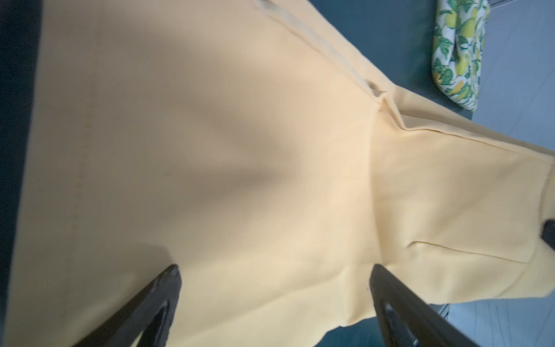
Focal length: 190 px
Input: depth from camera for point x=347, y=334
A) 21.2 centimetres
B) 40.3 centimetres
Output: A) 21.2 centimetres
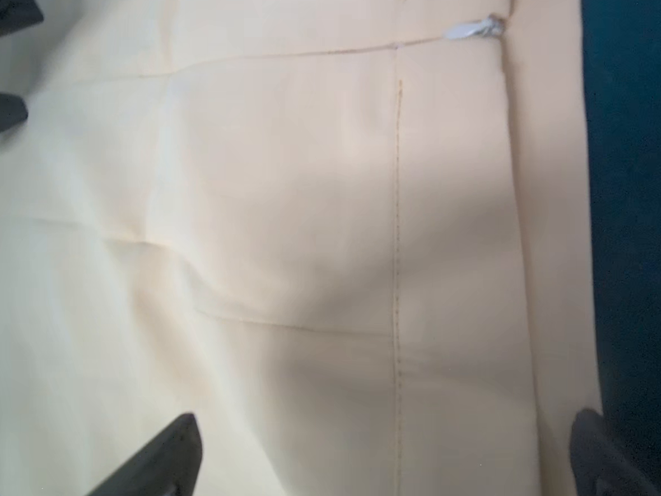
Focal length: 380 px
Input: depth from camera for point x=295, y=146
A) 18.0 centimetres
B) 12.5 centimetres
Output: B) 12.5 centimetres
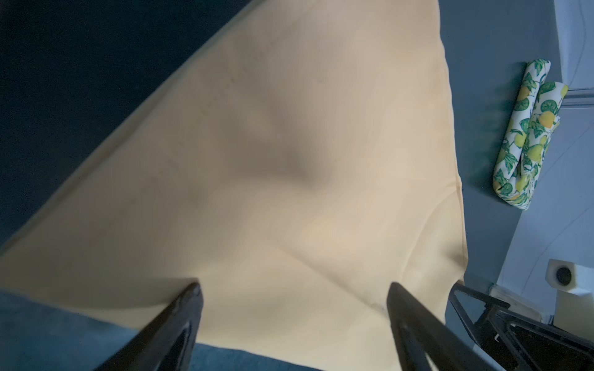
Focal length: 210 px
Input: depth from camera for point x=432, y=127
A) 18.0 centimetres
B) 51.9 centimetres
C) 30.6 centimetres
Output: A) 18.0 centimetres
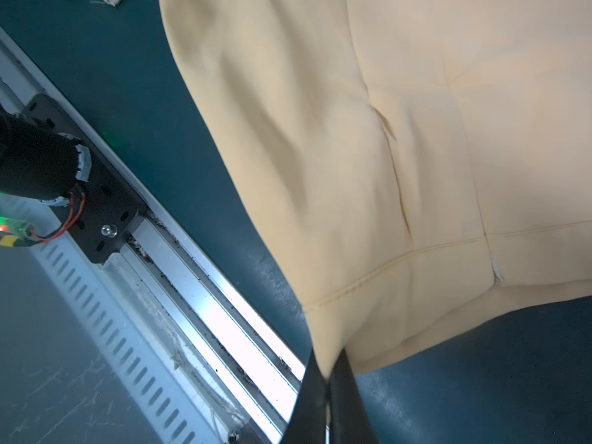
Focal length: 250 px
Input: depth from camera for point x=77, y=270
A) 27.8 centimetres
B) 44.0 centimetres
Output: A) 27.8 centimetres
